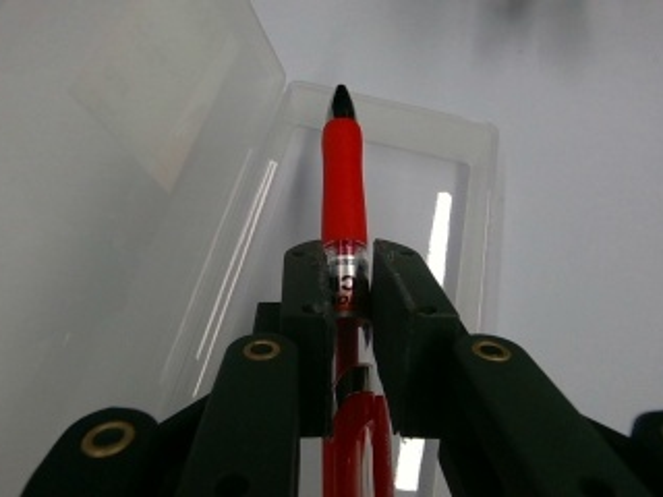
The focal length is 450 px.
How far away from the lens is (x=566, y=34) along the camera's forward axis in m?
0.205

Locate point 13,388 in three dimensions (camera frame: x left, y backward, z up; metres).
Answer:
(0.057, -0.077, -0.025)

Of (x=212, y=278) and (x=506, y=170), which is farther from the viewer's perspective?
(x=506, y=170)

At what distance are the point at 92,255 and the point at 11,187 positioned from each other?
22 mm

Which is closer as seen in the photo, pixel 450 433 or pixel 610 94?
pixel 450 433

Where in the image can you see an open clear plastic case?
(460, 208)

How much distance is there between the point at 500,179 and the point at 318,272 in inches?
4.16

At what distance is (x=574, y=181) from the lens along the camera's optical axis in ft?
0.554

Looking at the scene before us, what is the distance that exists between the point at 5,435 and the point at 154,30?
89 mm

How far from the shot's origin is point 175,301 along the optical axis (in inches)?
4.99

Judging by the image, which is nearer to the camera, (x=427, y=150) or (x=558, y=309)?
(x=558, y=309)

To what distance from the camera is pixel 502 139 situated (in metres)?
0.175

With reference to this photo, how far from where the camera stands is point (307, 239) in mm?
149

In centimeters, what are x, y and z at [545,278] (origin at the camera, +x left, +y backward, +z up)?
(-7.0, -15.0, -1.0)

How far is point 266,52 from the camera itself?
0.501ft

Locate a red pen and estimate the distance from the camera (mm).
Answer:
(344,177), 104 mm

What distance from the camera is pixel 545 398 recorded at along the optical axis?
6.1 cm

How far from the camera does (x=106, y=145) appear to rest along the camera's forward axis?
0.092 metres

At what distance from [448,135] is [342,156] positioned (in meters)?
0.072
